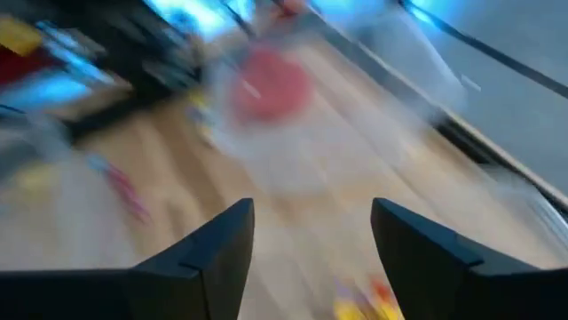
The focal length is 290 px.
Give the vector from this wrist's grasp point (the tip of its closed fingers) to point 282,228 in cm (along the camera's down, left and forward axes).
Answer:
(7.2, 2.0, 28.0)

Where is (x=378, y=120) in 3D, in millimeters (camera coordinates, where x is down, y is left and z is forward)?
(-65, -144, 470)

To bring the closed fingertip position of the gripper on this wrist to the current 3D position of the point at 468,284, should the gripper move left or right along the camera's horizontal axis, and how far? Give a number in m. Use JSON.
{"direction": "right", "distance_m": 0.026}

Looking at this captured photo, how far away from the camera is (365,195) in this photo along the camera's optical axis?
398 millimetres

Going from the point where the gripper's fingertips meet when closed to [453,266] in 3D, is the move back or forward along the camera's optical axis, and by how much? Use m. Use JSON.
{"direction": "back", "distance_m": 0.047}

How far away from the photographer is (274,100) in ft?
1.67

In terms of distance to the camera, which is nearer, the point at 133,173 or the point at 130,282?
the point at 130,282

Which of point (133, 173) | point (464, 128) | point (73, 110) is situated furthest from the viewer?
point (73, 110)

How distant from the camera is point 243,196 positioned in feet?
1.41

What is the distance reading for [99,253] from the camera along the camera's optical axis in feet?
1.35

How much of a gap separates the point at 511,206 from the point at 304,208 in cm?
25.8

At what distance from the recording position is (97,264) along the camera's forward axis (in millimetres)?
402

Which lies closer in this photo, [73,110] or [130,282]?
[130,282]

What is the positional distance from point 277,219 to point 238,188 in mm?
81

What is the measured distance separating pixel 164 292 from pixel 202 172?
441mm

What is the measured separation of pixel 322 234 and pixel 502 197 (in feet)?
0.76

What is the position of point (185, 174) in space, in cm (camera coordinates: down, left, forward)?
(2.3, 17.1, 47.2)

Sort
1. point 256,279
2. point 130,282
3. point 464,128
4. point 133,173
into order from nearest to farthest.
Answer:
point 130,282, point 256,279, point 464,128, point 133,173

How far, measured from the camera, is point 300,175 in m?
0.43

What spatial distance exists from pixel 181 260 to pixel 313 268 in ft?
1.04

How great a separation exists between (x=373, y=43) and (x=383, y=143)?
0.26 m

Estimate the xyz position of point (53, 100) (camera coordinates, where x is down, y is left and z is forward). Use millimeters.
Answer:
(-132, 525, 634)

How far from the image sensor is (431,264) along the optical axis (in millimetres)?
69

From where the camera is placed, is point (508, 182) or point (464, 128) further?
point (464, 128)

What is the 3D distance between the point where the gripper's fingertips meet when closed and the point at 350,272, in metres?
0.27

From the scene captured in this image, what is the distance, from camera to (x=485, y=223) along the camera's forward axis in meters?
0.35

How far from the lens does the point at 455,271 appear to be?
61 mm
